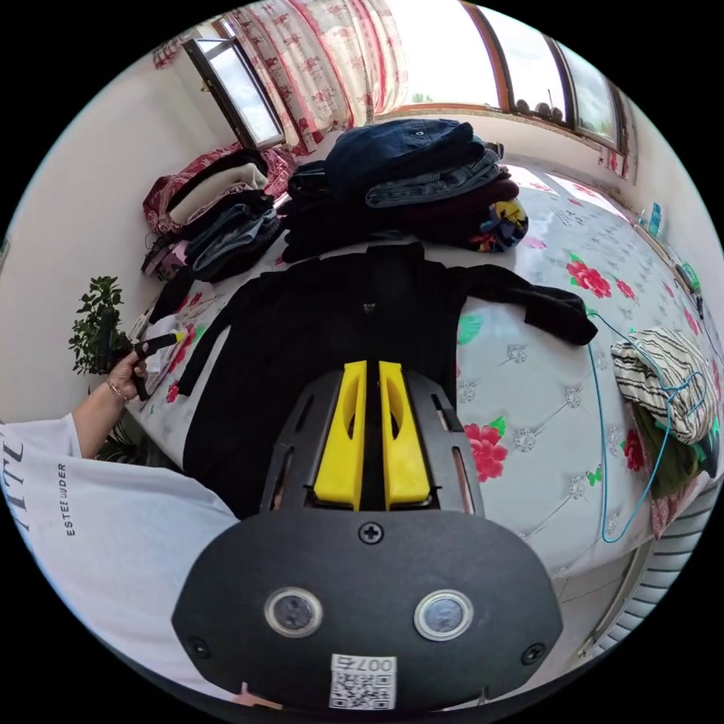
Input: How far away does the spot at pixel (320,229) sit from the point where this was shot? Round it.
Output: 56 centimetres
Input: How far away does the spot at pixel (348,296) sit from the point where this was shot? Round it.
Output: 49 centimetres
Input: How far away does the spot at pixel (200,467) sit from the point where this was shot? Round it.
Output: 37 centimetres
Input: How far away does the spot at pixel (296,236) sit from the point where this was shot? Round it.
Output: 59 centimetres
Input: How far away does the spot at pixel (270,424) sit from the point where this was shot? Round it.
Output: 38 centimetres
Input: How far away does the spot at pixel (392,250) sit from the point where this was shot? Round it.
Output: 50 centimetres
